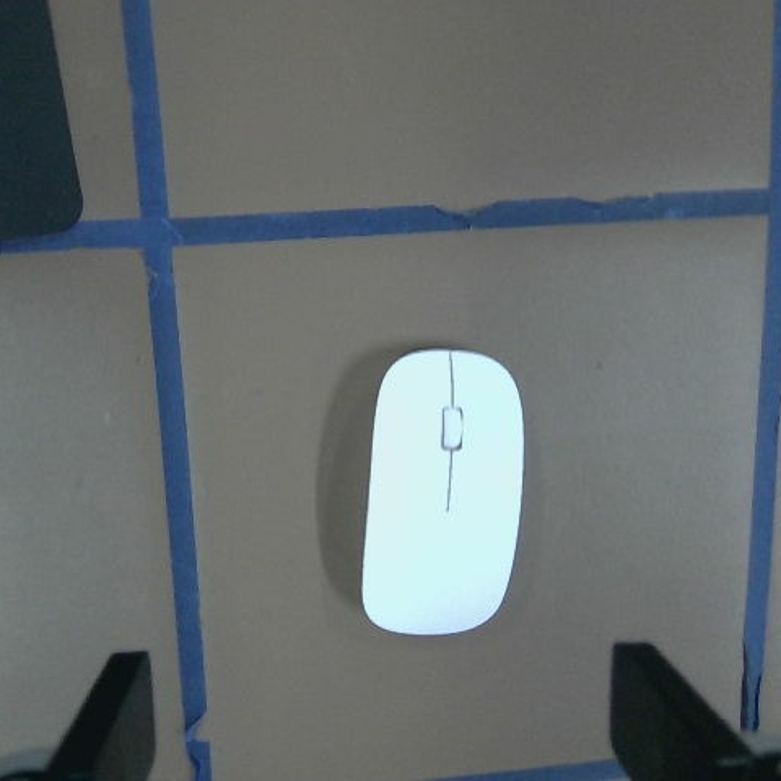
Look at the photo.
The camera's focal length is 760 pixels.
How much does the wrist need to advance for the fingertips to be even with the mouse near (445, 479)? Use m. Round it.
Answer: Around 0.12 meters to go.
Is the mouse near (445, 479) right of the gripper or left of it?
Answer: From what I can see, right.
